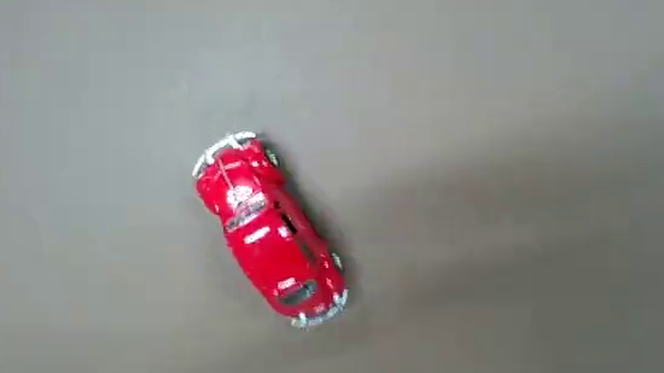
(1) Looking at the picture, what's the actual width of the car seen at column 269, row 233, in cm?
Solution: 4.6 cm.
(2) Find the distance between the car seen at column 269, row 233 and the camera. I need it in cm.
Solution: 24.9 cm.
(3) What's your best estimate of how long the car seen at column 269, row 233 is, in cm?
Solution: 11.7 cm.
